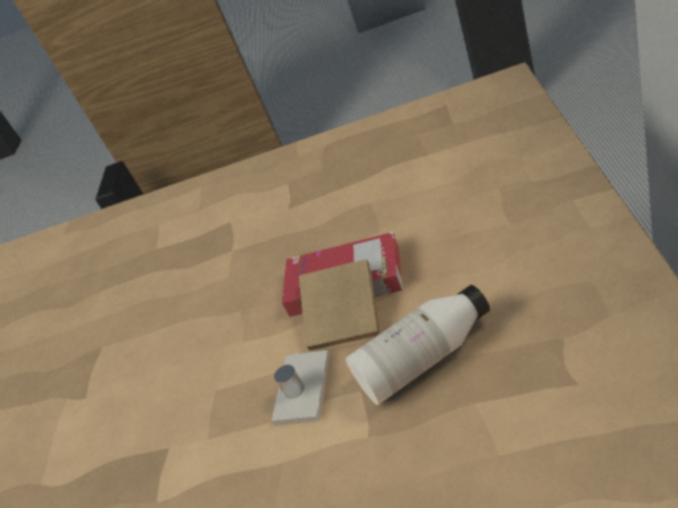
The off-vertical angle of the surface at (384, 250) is 90 deg.
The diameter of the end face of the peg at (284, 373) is 2.1 centimeters.
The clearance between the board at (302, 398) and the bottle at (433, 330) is 3.3 centimeters.
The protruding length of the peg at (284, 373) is 2.5 centimeters.
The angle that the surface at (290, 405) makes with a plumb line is 89 deg.
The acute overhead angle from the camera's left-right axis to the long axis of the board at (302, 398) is 83 deg.
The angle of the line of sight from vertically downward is 52 deg.
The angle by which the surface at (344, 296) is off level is 22 deg.
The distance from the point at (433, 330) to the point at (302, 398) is 13.9 centimeters.
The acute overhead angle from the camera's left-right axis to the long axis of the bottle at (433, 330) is 30 deg.
